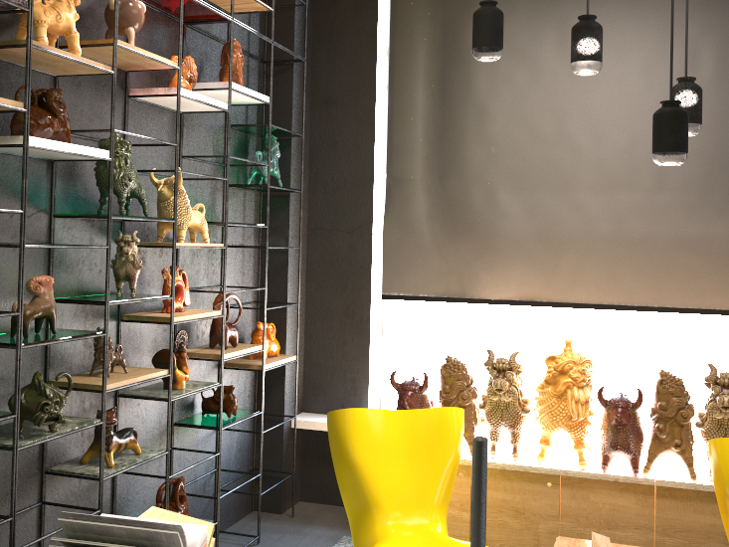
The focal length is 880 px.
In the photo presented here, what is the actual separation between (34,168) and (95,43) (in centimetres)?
55

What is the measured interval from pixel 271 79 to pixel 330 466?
2.44 m

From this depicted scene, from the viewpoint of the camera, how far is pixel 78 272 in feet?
11.9

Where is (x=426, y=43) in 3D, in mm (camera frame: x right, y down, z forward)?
(379, -1413, 5334)

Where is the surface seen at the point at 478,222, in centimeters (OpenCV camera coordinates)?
(68, -31, 523)

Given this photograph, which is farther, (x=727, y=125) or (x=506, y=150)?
(x=506, y=150)

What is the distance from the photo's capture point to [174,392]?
4.03 m

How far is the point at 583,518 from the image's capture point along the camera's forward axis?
4.54 meters

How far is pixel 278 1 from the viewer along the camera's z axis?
5.30 m

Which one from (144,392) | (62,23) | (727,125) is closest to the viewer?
(62,23)

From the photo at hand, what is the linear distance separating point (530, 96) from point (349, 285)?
5.22 feet

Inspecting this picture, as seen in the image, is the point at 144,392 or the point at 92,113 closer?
the point at 92,113

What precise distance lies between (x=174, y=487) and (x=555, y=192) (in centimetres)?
267

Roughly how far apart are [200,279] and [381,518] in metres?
1.57

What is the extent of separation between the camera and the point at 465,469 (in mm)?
4712

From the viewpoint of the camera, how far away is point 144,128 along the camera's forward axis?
13.3ft

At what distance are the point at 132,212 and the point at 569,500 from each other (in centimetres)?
260

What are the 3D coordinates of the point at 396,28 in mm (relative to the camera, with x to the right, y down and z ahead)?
(198, -1523, 5391)

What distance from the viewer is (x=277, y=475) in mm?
5378

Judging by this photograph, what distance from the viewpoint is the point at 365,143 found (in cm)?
547

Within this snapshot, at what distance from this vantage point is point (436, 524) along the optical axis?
4.00 meters

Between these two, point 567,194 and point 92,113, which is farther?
point 567,194

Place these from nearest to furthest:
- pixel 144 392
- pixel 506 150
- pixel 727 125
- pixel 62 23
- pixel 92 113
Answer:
pixel 62 23 → pixel 92 113 → pixel 144 392 → pixel 727 125 → pixel 506 150
